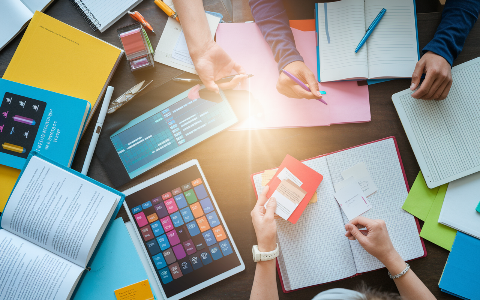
Operator: Width across the white pen near [97, 129], please.
Robot: 1.1 cm.
Operator: Check whether the width of the open lined notebook near [332, 220] is under 10 cm.
[A] No
[B] Yes
Robot: [A]
Operator: The pink folder near [267, 76] length?
[A] 68.7 cm
[B] 33.8 cm
Robot: [B]
Operator: Before I go further, how long is the white pen near [97, 129]?
[A] 17.2 cm
[B] 11.0 cm
Robot: [A]
